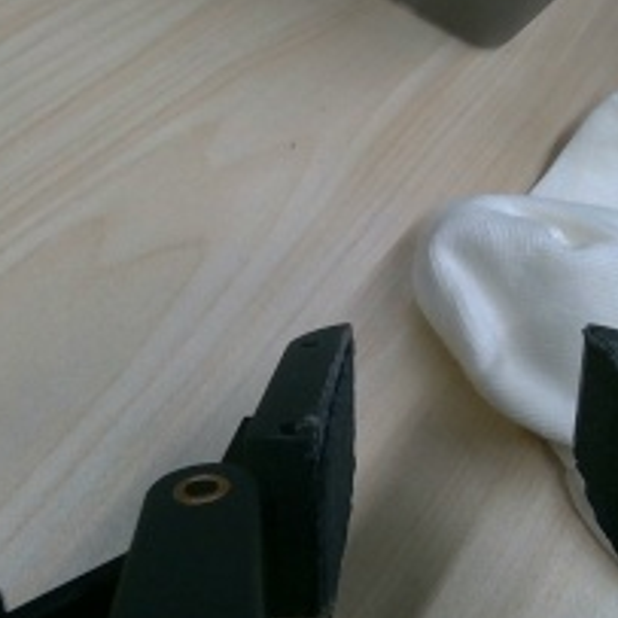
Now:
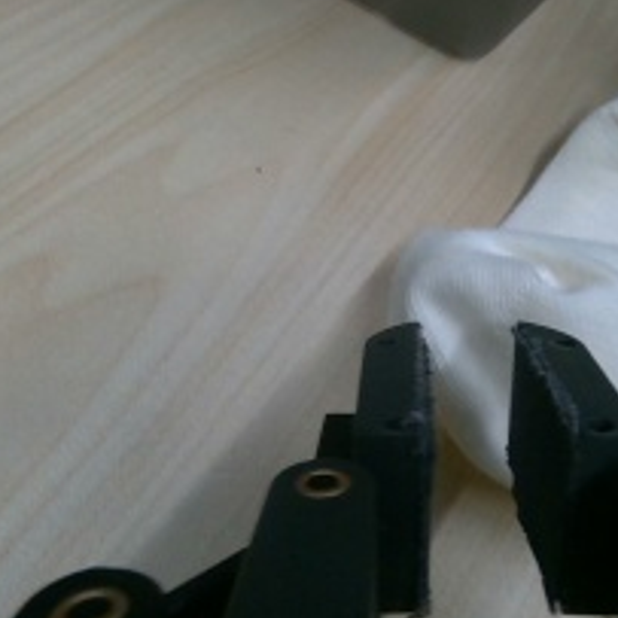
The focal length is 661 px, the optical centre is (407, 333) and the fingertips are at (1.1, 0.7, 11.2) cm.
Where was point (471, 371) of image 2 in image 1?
[486, 322]
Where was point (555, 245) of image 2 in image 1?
[567, 208]
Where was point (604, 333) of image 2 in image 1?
[607, 285]
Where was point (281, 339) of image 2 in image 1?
[314, 295]
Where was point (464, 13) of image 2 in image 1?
[484, 5]
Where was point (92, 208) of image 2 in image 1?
[144, 177]
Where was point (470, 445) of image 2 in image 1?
[489, 392]
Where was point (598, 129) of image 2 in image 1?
[609, 114]
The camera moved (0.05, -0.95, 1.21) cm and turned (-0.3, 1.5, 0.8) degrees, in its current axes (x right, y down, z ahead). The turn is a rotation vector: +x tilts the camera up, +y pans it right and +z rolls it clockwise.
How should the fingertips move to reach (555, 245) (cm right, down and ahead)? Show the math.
Same point in image 1: (567, 208)
Lens distortion: small
Corrected for the turn = (567, 208) rotated by (0.3, -1.5, -0.8) degrees = (547, 203)
Disparity in y = 203 - 245 = -42 px
Pixels from centre = 203 - 333 = -130 px
Depth = (focal length * move down - pixels from centre * move ahead) / disparity = (661 * (-0.95) - (-130) * 1.21) / (-42) = (-627.95 - (-157.3)) / (-42) = -470.65 / (-42) = 11.2 cm
Right of the camera = (x - centre x) * depth / focal length = (555 - 407) * 11.2 / 661 = 2.5 cm
Down from the camera = (y - centre y) * depth / focal length = (245 - 333) * 11.2 / 661 = -1.5 cm
Offset = (right, down, depth) - fingertips = (2.5, -1.5, 11.2) - (1.1, 0.7, 11.2) = (1.4, -2.2, 0.0) cm
If I closed now, would that point be between the fingertips? no
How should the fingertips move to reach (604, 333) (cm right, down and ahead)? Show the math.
Same point in image 1: (607, 285)
Lens distortion: small
Corrected for the turn = (607, 285) rotated by (0.3, -1.5, -0.8) degrees = (588, 279)
Disparity in y = 279 - 333 = -54 px
Pixels from centre = 279 - 333 = -54 px
Depth = (focal length * move down - pixels from centre * move ahead) / disparity = (661 * (-0.95) - (-54) * 1.21) / (-54) = (-627.95 - (-65.34)) / (-54) = -562.61 / (-54) = 10.4 cm
Right of the camera = (x - centre x) * depth / focal length = (604 - 407) * 10.4 / 661 = 3.1 cm
Down from the camera = (y - centre y) * depth / focal length = (333 - 333) * 10.4 / 661 = 0.0 cm
Offset = (right, down, depth) - fingertips = (3.1, 0.0, 10.4) - (1.1, 0.7, 11.2) = (2.0, -0.7, -0.8) cm
If I closed now, would that point be between the fingertips? maybe
